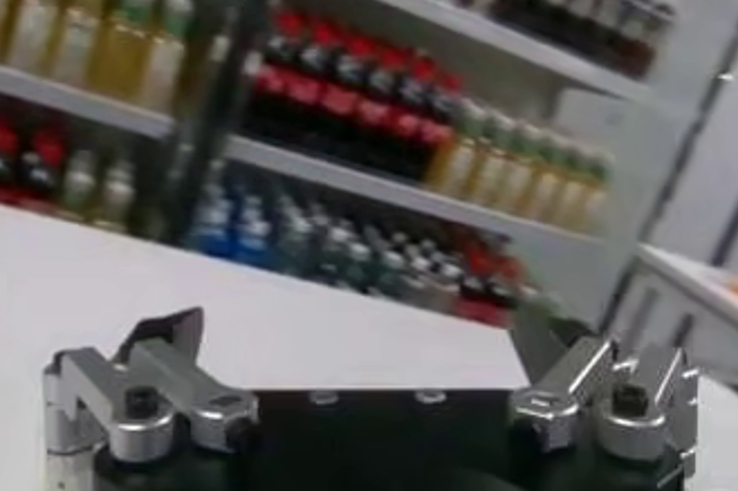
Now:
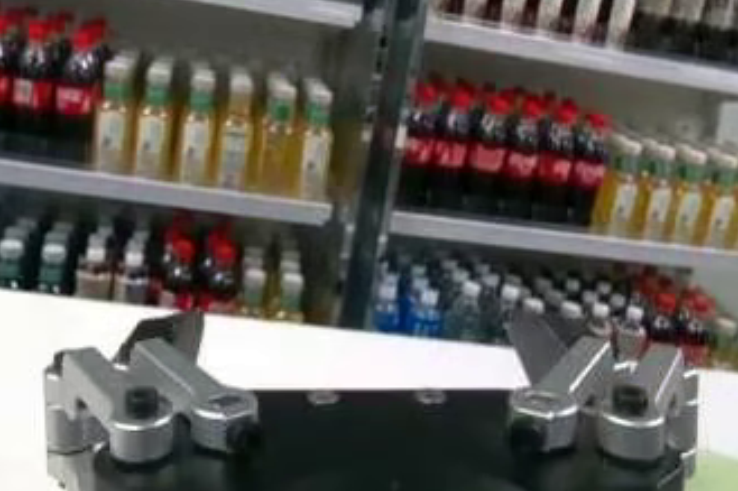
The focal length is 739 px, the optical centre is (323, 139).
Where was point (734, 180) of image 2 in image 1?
[561, 161]
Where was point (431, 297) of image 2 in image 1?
[261, 228]
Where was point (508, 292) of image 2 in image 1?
[337, 234]
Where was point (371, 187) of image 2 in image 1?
[215, 108]
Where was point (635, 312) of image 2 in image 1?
[451, 270]
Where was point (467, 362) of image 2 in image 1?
[271, 289]
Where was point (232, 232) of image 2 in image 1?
[62, 131]
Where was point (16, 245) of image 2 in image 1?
out of view
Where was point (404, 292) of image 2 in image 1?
[235, 220]
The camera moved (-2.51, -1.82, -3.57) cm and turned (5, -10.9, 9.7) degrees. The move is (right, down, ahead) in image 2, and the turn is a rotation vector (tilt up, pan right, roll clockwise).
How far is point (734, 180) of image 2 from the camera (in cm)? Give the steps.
Match in image 1: (561, 161)
Lens distortion: small
Corrected for the turn = (561, 161) rotated by (-5, 10.9, -9.7) degrees = (735, 174)
Disparity in y = 174 - 180 = -6 px, too small to triangulate
Depth by eye ~ 147.6 cm
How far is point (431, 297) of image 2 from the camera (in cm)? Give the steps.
Match in image 1: (261, 228)
Lens distortion: small
Corrected for the turn = (261, 228) rotated by (-5, 10.9, -9.7) degrees = (423, 292)
Disparity in x = 423 - 431 = -8 px, too small to triangulate
Depth by eye ~ 141.3 cm
